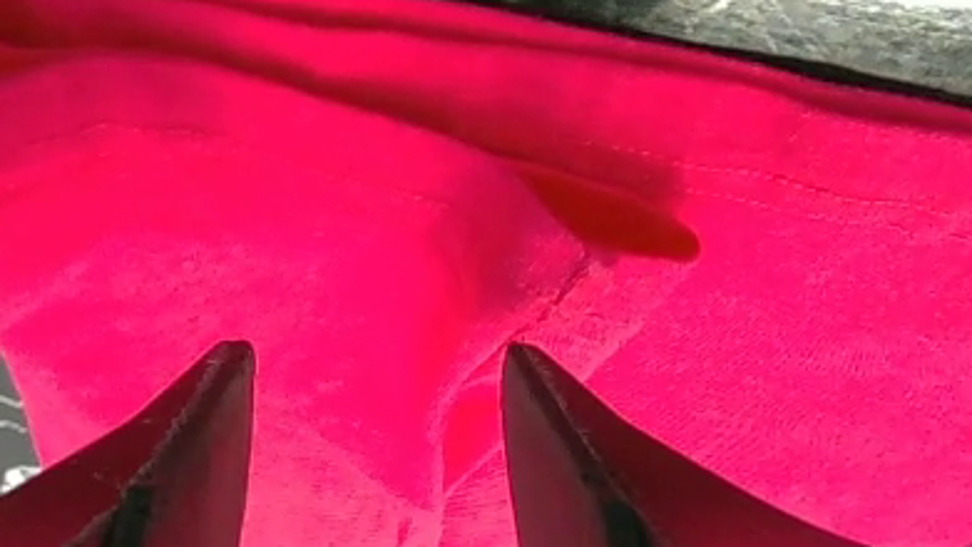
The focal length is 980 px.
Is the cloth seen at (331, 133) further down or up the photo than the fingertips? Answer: up
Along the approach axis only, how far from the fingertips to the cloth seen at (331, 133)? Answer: about 2.6 cm
